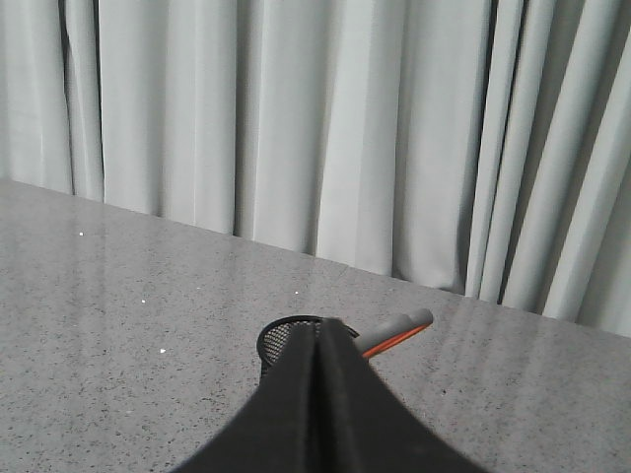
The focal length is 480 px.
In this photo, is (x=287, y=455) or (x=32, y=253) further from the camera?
(x=32, y=253)

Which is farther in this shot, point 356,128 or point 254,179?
point 254,179

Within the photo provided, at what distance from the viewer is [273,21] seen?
70.8cm

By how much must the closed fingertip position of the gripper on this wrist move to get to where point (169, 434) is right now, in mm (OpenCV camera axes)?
(-126, 141, 287)

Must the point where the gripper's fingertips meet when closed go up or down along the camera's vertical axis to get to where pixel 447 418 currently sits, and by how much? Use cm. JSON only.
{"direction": "down", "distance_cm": 15.2}

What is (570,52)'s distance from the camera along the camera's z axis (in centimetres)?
64.6

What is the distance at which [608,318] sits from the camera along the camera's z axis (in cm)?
71.9

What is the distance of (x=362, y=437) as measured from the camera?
68mm

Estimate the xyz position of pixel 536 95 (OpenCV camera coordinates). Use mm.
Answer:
(296, -178, 662)

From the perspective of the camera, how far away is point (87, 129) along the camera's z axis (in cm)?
90.1

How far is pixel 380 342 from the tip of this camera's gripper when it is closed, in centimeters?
25.6

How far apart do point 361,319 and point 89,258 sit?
396 mm

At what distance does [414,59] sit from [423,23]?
0.163 ft

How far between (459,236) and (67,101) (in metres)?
0.758

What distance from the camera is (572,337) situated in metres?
0.650

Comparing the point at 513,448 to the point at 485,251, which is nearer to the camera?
the point at 513,448

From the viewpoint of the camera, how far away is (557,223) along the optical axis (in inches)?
28.02

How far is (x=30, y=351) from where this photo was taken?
0.483 m

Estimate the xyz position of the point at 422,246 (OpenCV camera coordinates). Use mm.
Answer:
(166, 33, 777)

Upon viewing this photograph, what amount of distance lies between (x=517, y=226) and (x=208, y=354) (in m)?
0.485

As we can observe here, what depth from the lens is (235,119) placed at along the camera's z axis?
804 millimetres

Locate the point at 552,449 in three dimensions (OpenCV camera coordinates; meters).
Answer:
(0.212, 0.203, 0.443)

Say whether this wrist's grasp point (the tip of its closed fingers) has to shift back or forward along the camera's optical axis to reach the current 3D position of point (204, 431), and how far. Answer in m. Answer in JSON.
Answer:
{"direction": "forward", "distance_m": 0.294}

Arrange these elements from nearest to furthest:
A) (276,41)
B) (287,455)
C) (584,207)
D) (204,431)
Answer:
(287,455) < (204,431) < (584,207) < (276,41)

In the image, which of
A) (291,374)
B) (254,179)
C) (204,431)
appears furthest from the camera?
(254,179)

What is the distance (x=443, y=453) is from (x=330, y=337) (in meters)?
0.041

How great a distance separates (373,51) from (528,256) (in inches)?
14.84
